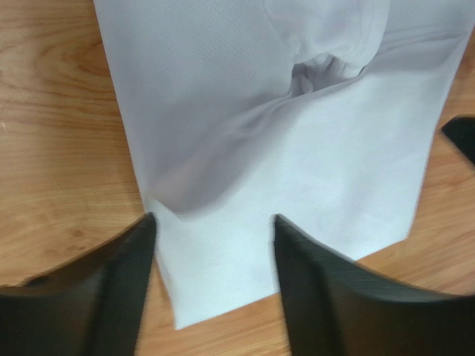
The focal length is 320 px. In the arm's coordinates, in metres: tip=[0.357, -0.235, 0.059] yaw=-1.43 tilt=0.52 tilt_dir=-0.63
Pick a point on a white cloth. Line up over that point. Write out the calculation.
White cloth: pixel (282, 92)
Going straight down, the gripper lands at: (188, 183)
Gap right in the image ≈ 0.056 m
Gap up in the image ≈ 0.047 m
Image right, in the arm's axes = (cos(yaw), sin(yaw)) = (cos(-1.43), sin(-1.43)) = (0.140, -0.990)
Image up, in the arm's axes = (-sin(yaw), cos(yaw)) = (0.990, 0.140)
Move = gap right * image right + gap up * image up = 0.056 * (0.140, -0.990) + 0.047 * (0.990, 0.140) = (0.054, -0.049) m
New position = tip + move = (0.357, -0.235) + (0.054, -0.049) = (0.411, -0.284) m
Distance to move = sqrt(0.054^2 + (-0.049)^2) = 0.073 m
Already lined up (within 0.02 m)? 0.073 >= 0.02, so no
